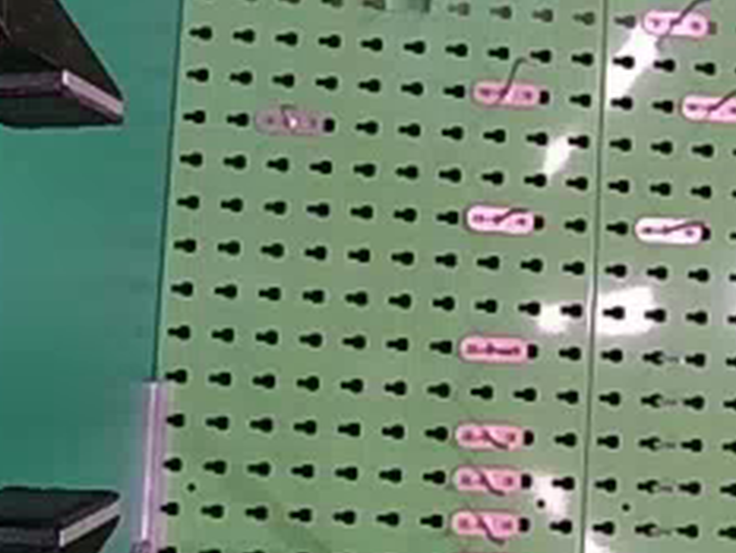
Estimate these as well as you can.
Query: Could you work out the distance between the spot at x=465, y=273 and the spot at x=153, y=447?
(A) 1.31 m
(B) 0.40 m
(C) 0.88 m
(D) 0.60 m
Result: (B)
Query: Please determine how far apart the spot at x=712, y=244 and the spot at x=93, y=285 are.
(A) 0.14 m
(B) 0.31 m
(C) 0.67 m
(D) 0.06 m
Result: (C)
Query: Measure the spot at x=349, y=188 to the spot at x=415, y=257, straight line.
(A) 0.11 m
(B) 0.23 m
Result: (A)
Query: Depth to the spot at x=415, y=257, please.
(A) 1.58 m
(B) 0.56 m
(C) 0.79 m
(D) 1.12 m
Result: (C)
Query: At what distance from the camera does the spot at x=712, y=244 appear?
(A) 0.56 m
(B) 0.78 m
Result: (B)
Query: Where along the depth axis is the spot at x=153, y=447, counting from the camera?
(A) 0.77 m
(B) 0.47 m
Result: (A)
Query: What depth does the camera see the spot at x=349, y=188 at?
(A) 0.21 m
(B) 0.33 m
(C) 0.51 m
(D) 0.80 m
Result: (D)
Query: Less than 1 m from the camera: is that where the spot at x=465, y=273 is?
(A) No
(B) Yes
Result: (B)
